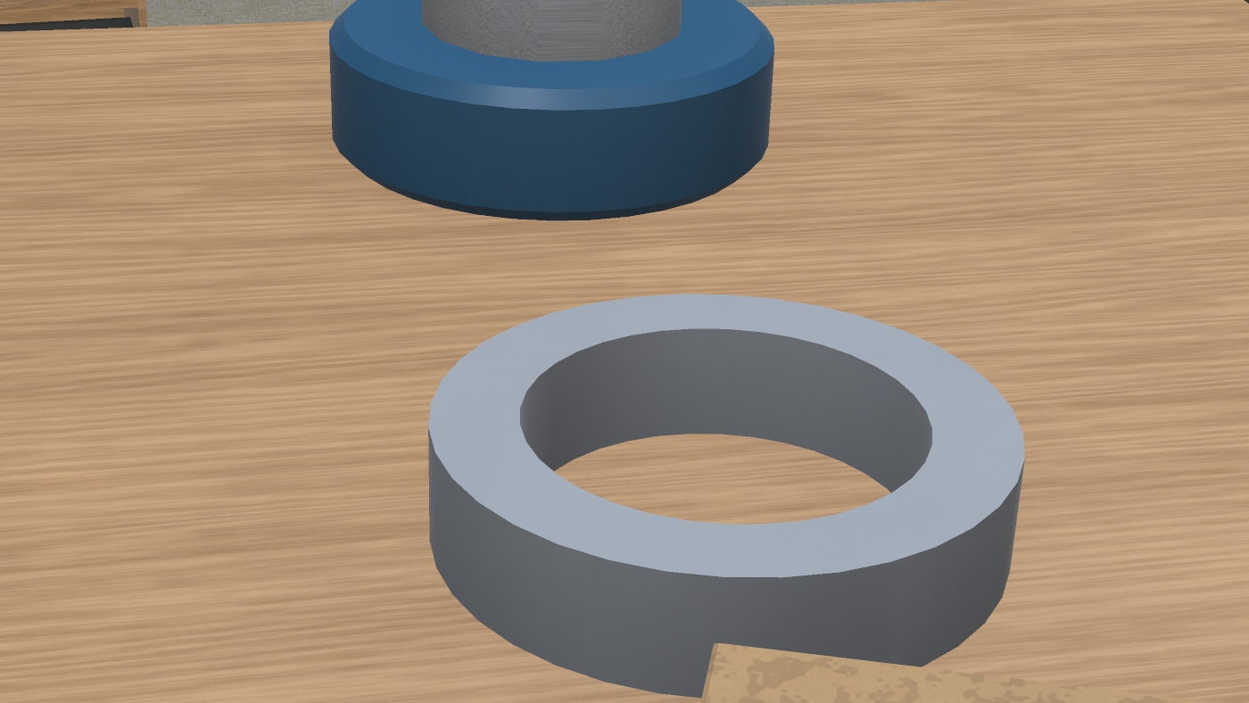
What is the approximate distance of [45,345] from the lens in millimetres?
457

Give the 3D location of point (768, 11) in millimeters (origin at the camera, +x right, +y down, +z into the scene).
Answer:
(48, -113, 697)

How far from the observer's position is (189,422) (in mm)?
428

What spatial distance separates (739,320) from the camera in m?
0.42

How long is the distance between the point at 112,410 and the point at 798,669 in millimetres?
186

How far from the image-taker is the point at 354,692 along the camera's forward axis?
0.35 meters

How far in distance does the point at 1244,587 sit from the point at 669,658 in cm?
11.4

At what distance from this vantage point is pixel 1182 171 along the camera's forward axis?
0.57 metres

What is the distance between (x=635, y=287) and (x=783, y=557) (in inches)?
6.33

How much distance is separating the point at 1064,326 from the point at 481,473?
0.17 meters

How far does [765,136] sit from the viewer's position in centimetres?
56.3

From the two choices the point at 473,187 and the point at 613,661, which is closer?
the point at 613,661

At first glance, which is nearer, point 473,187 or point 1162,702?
point 1162,702

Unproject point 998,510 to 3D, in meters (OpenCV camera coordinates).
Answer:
(0.064, 0.027, 0.360)

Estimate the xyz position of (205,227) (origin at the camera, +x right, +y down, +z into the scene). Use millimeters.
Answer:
(-104, -31, 519)

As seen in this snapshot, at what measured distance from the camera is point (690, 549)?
13.56 inches

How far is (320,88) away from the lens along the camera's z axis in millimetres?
614

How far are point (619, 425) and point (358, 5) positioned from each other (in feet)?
0.64

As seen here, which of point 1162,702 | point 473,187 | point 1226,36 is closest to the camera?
point 1162,702

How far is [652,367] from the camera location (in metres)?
0.42

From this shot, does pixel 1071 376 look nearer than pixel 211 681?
No

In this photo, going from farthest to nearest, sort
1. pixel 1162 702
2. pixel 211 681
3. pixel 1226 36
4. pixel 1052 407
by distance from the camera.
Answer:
pixel 1226 36
pixel 1052 407
pixel 211 681
pixel 1162 702

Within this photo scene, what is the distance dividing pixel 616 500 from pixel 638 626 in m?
0.06
